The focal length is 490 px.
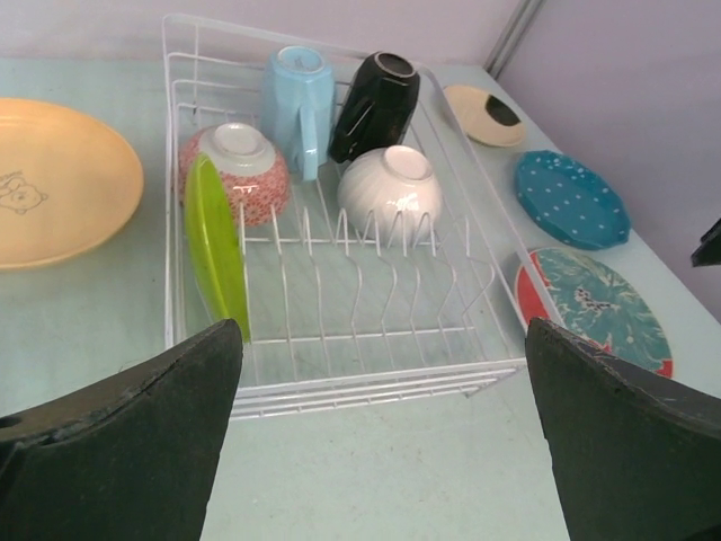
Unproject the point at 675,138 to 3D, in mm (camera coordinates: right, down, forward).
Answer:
(484, -203, 711)

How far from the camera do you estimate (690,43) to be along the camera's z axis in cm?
66.7

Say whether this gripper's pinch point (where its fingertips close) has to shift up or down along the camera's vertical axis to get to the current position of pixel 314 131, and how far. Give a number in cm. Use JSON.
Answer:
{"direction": "up", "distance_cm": 15.7}

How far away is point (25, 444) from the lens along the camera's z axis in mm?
64

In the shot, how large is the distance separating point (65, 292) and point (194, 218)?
0.545 ft

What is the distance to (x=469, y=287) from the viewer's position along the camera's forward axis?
1.809 ft

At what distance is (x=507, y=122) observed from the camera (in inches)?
31.50

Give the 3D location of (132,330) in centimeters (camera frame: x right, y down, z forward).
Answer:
(-18.3, 4.9, 40.1)

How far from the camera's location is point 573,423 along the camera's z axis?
0.357 feet

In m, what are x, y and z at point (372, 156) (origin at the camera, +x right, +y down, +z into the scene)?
(0.013, -0.121, 0.512)

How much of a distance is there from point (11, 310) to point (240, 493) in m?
0.223

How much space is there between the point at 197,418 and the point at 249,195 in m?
0.361

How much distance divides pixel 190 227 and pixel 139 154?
0.248 metres

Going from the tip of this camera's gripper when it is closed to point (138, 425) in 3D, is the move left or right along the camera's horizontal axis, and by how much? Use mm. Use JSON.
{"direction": "left", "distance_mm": 48}

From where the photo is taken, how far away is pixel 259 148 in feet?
1.511

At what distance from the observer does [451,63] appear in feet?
2.903

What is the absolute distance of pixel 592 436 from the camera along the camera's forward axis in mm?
99

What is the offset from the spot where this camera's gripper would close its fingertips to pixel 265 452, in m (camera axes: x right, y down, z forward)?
(-0.080, 0.122, 0.227)

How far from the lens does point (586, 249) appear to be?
26.23 inches

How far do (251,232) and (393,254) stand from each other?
156mm

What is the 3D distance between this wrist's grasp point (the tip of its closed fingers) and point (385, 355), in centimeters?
31.9

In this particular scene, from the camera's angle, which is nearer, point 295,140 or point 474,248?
point 295,140

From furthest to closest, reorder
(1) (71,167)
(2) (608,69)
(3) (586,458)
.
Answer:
1. (2) (608,69)
2. (1) (71,167)
3. (3) (586,458)

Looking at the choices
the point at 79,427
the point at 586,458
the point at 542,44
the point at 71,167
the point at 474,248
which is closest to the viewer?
the point at 79,427

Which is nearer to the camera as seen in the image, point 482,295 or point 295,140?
point 295,140

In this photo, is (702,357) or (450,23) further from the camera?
(450,23)
